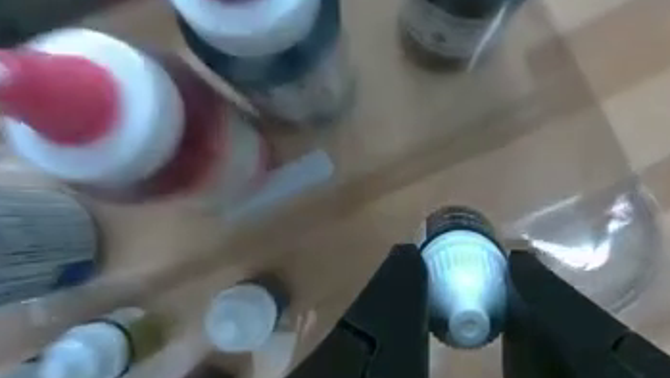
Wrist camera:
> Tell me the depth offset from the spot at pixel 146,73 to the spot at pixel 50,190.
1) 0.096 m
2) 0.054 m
1
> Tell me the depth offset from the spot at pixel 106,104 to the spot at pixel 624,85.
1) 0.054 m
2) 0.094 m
2
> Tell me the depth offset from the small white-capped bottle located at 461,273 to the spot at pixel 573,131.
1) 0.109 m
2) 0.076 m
1
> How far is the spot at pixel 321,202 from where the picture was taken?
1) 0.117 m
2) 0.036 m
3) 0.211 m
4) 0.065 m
3
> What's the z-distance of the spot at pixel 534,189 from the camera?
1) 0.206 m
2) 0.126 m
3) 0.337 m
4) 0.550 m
1
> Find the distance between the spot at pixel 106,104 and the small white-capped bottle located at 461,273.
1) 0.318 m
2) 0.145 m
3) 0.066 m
3
